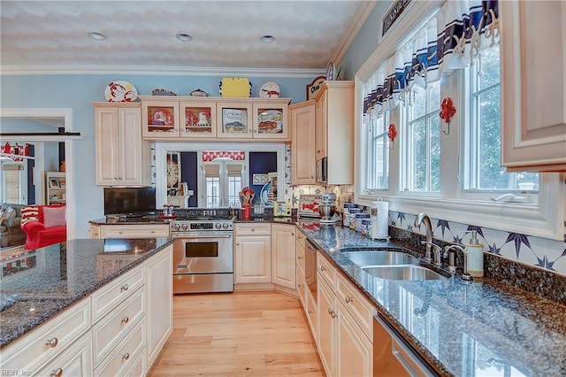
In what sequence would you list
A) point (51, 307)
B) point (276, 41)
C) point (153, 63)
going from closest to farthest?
point (51, 307)
point (276, 41)
point (153, 63)

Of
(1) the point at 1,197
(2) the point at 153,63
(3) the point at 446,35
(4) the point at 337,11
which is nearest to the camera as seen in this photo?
(3) the point at 446,35

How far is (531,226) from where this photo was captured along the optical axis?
1.06 metres

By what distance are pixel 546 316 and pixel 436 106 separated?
1.31m

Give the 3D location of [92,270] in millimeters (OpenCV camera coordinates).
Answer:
(-980, 421, 1473)

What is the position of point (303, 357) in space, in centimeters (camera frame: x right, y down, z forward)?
(16, 132, 224)

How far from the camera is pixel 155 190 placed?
4129 mm

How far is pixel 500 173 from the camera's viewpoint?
1.33 metres

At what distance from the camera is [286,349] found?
2359 mm

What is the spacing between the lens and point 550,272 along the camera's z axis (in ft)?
3.29

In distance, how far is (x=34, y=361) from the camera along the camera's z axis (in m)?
0.94

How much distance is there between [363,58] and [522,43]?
224 cm

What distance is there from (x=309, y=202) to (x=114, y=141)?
8.86ft

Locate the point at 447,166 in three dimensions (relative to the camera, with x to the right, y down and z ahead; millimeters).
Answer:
(928, -123, 1620)

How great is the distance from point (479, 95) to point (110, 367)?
228cm

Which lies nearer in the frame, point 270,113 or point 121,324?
point 121,324

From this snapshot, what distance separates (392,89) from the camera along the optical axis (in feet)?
6.91

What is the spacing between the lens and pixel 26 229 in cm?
542

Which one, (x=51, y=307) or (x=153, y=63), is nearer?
(x=51, y=307)

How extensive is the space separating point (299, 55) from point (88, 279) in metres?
3.37

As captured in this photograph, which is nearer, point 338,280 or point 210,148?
point 338,280

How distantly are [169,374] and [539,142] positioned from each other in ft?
7.99

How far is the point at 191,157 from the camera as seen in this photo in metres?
4.17
